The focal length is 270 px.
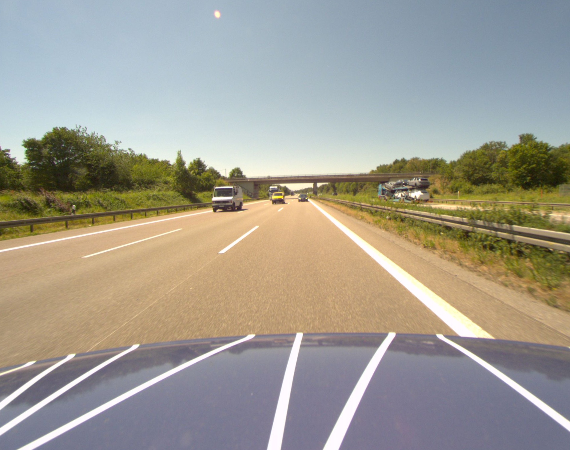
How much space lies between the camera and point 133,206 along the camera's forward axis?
27499mm

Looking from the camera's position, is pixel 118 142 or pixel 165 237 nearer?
pixel 165 237

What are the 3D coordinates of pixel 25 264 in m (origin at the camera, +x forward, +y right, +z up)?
(8.00, -7.00, -1.03)

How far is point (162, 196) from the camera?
3424 centimetres

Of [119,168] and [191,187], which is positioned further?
[119,168]

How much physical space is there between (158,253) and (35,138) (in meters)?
52.9

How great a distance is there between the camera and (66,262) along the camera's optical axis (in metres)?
8.12

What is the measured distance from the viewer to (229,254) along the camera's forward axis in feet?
26.2

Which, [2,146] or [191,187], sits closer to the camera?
[191,187]

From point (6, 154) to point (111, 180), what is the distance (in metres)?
24.9

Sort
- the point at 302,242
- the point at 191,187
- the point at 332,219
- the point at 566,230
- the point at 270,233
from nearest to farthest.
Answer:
the point at 566,230
the point at 302,242
the point at 270,233
the point at 332,219
the point at 191,187

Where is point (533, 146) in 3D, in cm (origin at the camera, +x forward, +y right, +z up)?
(5533, 5489, 1728)

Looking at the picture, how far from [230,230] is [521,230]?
35.2 ft

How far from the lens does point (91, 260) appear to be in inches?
335

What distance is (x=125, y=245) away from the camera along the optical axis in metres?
10.3

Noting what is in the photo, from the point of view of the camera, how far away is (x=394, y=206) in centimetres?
1304

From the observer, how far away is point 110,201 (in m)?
25.0

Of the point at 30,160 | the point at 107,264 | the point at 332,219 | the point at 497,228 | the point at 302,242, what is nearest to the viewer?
the point at 497,228

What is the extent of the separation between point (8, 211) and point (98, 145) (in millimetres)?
38456

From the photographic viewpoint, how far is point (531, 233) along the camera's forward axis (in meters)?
4.91

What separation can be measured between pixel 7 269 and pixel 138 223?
38.6 feet

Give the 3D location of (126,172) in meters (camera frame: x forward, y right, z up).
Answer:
(47.55, -26.87, 9.14)

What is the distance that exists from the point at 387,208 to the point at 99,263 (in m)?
11.4
